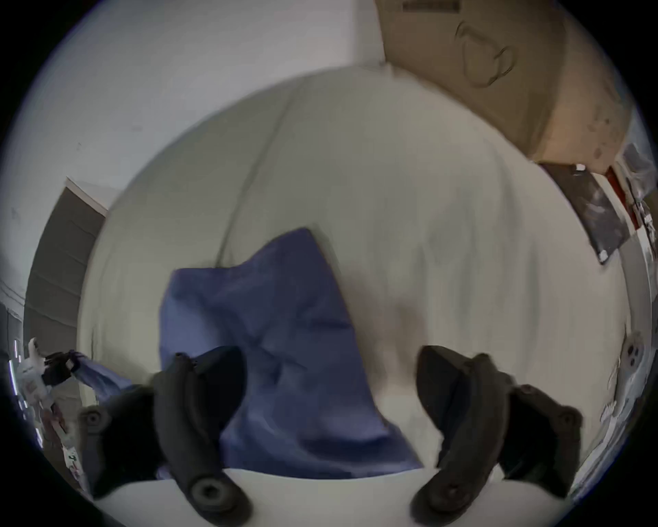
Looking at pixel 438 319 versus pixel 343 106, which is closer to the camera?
pixel 438 319

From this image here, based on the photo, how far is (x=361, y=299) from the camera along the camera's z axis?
0.398 feet

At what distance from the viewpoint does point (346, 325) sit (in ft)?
0.387

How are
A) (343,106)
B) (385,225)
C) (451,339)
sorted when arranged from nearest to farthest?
(451,339)
(385,225)
(343,106)

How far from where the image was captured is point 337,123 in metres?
0.212

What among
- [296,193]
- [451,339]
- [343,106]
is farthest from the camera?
[343,106]

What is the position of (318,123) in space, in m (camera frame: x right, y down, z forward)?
(-0.014, -0.192, 0.222)

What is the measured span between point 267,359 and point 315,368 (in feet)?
0.114

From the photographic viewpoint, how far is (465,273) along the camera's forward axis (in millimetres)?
112

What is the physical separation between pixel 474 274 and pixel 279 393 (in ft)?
0.504

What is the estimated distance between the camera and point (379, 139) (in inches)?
7.18

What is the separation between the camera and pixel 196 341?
13.3 cm

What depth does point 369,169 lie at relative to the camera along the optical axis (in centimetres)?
16.5

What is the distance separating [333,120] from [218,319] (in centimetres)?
27.0

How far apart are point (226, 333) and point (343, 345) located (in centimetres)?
9.0

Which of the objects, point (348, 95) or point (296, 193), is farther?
point (348, 95)

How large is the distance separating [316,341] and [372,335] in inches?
1.39

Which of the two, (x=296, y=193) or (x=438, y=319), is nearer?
(x=438, y=319)

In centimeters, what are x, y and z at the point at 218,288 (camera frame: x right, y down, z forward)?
(-9.2, 2.1, 14.5)

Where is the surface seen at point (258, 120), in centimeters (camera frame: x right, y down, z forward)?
(-12.9, -26.2, 27.8)

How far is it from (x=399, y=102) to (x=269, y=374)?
0.371 metres

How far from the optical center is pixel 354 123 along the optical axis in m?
0.206

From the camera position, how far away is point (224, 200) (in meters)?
0.193
